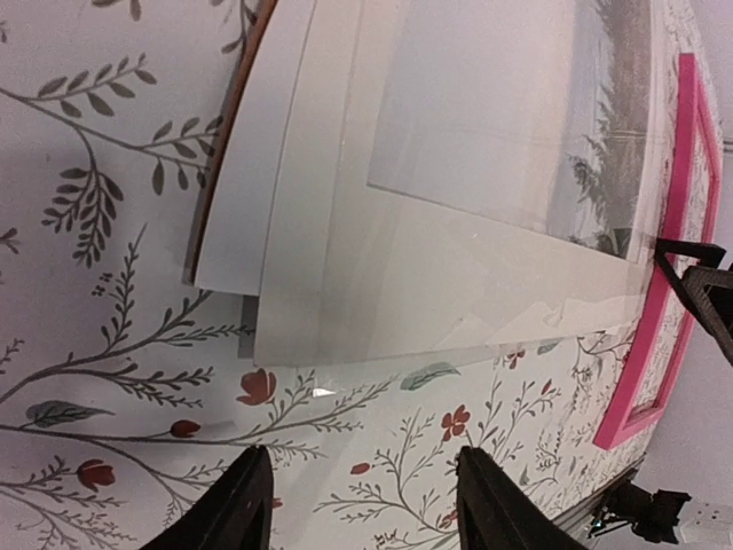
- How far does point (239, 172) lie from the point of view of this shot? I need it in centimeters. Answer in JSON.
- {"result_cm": 8.8}
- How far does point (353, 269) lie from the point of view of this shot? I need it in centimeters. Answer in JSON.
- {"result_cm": 11.3}
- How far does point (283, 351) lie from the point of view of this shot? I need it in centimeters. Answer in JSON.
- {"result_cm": 10.7}
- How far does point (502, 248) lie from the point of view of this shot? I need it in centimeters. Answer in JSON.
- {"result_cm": 14.9}
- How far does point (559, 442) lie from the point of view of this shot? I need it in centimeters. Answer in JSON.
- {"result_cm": 25.3}
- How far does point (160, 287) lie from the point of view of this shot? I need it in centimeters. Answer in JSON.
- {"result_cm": 8.6}
